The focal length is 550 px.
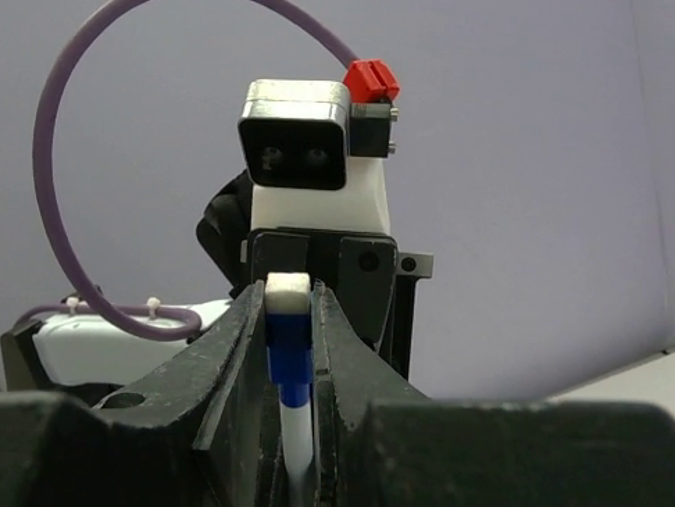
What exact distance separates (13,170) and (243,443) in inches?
27.42

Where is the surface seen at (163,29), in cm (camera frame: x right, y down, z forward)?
(-21.4, -27.5, 64.9)

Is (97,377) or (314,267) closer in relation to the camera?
(314,267)

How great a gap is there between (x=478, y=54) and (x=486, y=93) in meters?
0.055

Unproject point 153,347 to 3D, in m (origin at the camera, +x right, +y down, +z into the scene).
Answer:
(-0.129, 0.066, 0.379)

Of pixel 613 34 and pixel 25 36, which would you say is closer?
pixel 25 36

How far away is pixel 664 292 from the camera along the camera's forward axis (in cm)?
93.3

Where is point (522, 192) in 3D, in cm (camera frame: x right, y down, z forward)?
(27.6, -9.2, 82.7)

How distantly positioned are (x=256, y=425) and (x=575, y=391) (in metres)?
0.858

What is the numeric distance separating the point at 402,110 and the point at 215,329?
68.3 centimetres

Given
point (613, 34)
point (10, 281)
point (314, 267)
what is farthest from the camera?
point (613, 34)

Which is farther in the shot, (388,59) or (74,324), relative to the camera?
(388,59)

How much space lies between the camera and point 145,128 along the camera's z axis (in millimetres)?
677

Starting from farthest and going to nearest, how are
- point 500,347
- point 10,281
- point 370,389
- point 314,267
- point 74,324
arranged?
point 500,347 → point 10,281 → point 74,324 → point 314,267 → point 370,389

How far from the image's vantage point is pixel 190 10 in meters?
0.650

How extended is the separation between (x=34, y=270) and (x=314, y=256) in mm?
620

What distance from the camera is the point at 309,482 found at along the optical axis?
0.165m

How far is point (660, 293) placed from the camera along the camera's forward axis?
936mm

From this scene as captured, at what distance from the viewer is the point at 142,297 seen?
734mm

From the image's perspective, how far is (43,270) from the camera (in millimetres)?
695

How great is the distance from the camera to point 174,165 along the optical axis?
2.287ft

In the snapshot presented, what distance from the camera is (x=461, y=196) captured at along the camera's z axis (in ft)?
2.644

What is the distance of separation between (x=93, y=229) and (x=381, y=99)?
1.919 feet
